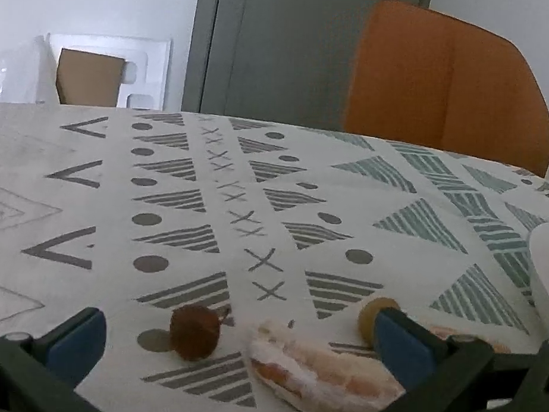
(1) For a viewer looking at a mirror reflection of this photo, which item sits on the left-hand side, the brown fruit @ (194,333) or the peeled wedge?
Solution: The peeled wedge
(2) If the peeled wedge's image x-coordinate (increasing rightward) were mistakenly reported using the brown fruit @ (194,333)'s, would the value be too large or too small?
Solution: Too small
